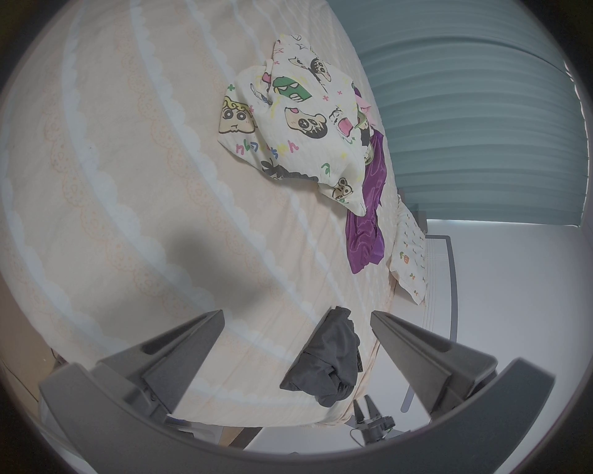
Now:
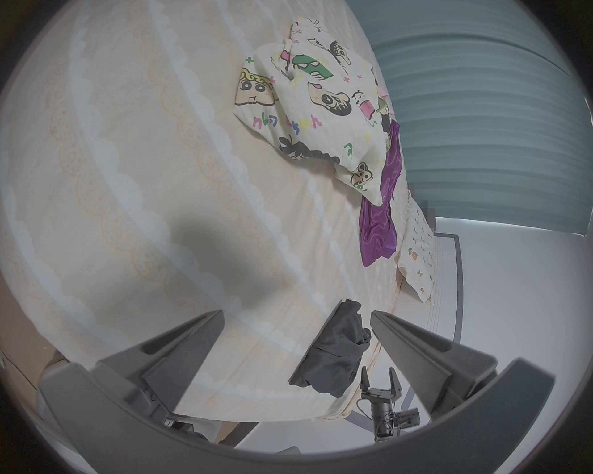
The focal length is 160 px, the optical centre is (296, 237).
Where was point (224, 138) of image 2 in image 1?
[210, 165]
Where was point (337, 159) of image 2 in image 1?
[316, 178]
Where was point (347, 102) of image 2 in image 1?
[324, 123]
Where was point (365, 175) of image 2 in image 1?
[345, 189]
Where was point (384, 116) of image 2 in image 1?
[363, 130]
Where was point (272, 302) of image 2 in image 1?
[261, 312]
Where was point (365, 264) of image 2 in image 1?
[354, 271]
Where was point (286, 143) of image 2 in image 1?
[267, 166]
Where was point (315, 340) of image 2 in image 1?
[306, 347]
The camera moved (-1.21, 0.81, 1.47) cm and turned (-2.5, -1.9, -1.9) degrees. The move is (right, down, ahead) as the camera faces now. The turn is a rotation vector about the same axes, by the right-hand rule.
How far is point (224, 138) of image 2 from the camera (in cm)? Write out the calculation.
Match in image 1: (210, 165)
Lens distortion: too large to triangulate
Depth by eye ≈ 10.9 cm
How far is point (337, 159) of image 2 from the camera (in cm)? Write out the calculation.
Match in image 1: (316, 178)
Lens distortion: too large to triangulate
Depth by eye ≈ 14.7 cm
